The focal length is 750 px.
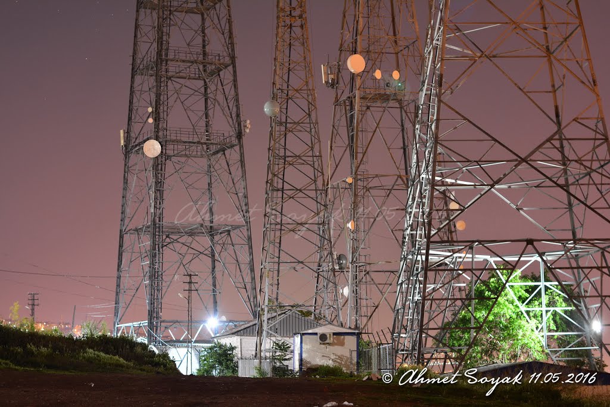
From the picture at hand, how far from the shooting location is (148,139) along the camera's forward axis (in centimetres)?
4203

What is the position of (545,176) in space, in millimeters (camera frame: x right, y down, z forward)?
(6263, -697, 19562)

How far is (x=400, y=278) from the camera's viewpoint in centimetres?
2261

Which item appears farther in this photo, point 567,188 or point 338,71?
point 338,71

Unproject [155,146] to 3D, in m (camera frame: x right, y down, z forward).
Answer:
(-7.78, -2.98, 39.22)

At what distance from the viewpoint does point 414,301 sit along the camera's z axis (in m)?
21.1

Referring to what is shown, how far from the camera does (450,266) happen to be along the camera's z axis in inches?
1004

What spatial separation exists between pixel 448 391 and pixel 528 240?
5843 mm

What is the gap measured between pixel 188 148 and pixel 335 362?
58.4ft

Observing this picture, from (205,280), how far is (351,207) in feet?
53.7

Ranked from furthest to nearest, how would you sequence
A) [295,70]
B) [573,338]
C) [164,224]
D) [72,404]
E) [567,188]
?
1. [164,224]
2. [295,70]
3. [573,338]
4. [567,188]
5. [72,404]

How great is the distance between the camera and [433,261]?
83.9ft

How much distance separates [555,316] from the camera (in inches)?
1136

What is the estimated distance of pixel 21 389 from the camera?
14.3 meters

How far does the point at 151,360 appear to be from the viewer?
28.6 metres

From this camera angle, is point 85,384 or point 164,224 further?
point 164,224

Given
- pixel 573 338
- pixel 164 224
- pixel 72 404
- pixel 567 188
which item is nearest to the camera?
pixel 72 404

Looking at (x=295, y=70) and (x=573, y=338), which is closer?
(x=573, y=338)

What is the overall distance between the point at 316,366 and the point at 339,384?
414 inches

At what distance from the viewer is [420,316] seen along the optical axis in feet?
62.0

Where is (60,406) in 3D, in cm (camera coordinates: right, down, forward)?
(-395, 327, 1216)

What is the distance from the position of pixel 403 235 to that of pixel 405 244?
0.57 meters

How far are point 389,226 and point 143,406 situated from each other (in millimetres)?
19799
